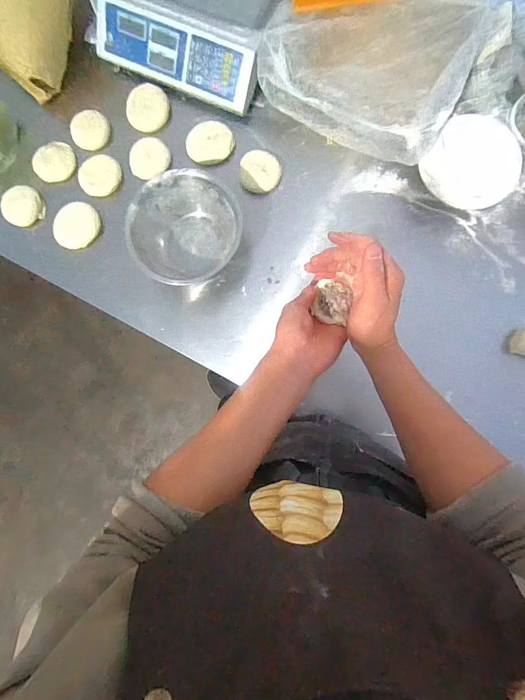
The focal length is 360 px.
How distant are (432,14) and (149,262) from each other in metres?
0.668

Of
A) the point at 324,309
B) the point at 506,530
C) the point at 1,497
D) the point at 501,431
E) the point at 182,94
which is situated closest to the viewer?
the point at 506,530

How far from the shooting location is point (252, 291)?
2.338ft

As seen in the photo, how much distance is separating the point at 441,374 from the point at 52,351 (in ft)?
5.435

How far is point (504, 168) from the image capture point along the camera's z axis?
0.640 meters

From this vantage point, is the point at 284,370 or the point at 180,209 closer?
the point at 284,370

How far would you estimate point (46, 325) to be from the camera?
168.7 centimetres

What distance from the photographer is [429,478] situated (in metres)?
0.390

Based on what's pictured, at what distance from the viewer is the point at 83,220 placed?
0.735m

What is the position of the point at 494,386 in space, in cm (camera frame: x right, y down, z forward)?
(43.1, 6.7, 66.9)

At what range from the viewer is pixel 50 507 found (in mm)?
1588

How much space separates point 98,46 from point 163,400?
3.904 feet

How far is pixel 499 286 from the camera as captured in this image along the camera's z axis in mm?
674

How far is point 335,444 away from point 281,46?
643 millimetres

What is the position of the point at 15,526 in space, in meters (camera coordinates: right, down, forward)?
(-1.105, 0.790, 1.611)

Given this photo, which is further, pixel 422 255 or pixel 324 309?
pixel 422 255

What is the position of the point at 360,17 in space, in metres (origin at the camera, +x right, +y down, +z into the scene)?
(0.175, -0.592, 0.643)

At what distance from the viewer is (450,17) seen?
2.066ft

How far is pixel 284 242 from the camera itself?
0.702 metres

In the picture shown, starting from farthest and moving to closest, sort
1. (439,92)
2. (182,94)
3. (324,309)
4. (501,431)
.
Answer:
(182,94)
(501,431)
(439,92)
(324,309)

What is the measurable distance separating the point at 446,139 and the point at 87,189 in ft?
2.268

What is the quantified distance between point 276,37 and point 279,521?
0.729 meters

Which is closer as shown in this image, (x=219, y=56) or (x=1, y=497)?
(x=219, y=56)
